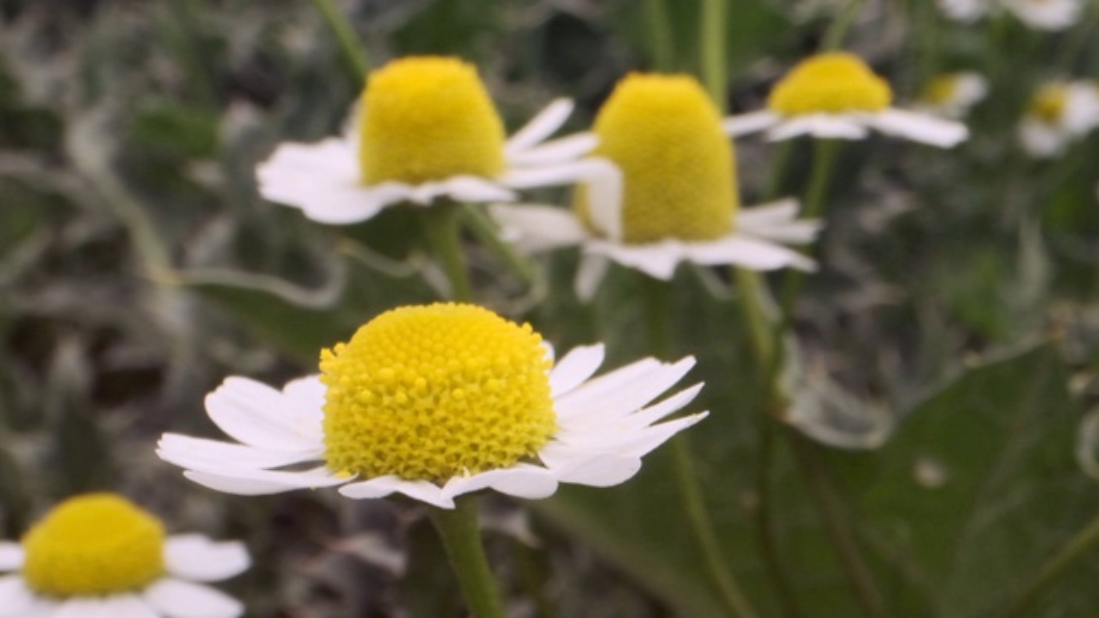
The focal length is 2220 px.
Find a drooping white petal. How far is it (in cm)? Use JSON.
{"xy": [225, 454], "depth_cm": 8.5}
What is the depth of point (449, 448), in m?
0.083
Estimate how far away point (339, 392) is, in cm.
8.6
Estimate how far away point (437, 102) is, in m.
0.117
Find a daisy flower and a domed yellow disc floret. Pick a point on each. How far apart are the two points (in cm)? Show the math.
Daisy flower: pixel (440, 412), depth ≈ 8.4 cm
Domed yellow disc floret: pixel (437, 395), depth ≈ 8.5 cm
Offset in the image plane ≈ 0.1 cm
Depth offset = 8.5 − 8.4 = 0.1 cm
Distance = √(offset in the image plane² + depth offset²) = √(0.1² + 0.1²) = 0.1 cm
